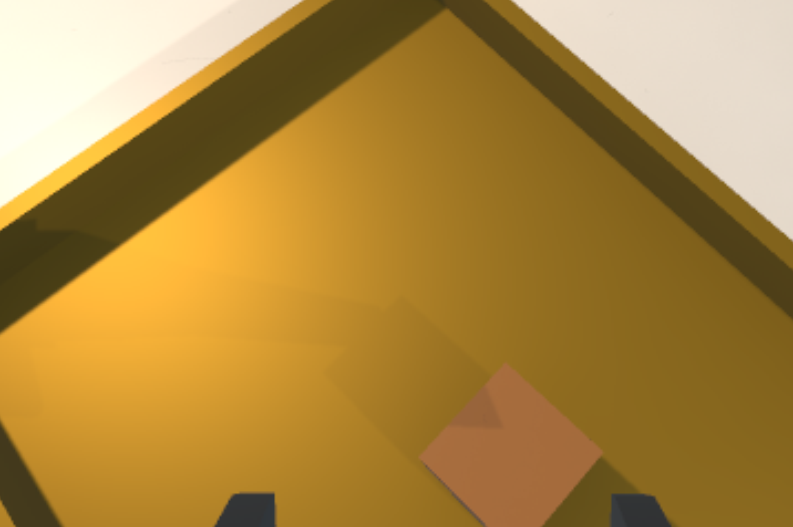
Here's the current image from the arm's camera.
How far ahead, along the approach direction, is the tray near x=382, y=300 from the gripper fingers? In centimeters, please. 7.0 centimeters
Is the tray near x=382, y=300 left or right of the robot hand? left
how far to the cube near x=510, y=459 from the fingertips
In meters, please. 0.029 meters
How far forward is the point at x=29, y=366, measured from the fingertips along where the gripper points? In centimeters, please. 6.4 centimeters
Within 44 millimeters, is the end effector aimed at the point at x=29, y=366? no
